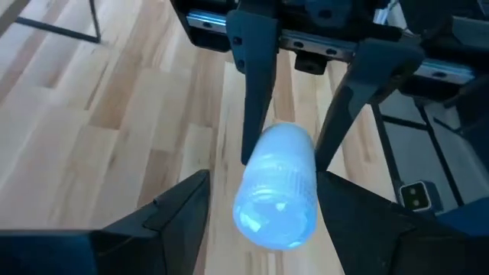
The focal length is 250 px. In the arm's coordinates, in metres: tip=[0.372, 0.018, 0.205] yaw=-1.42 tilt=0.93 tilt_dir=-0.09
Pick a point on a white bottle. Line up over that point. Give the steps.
White bottle: at (276, 202)
Where the gripper would land: (269, 182)
Offset right in the image ≈ 0.000 m
Offset up in the image ≈ -0.010 m
Image right, in the arm's axes = (cos(yaw), sin(yaw)) = (cos(-1.42), sin(-1.42)) = (0.150, -0.989)
Image up, in the arm's axes = (-sin(yaw), cos(yaw)) = (0.989, 0.150)
Move = offset right × image right + offset up × image up = 0.000 × (0.150, -0.989) + (-0.010) × (0.989, 0.150) = (-0.010, -0.002) m
New position = tip + move = (0.372, 0.018) + (-0.010, -0.002) = (0.362, 0.016) m
Length of the move = √((-0.010)² + (-0.002)²) = 0.010 m
Lined up already (within 0.02 m)? 0.010 < 0.02, so yes
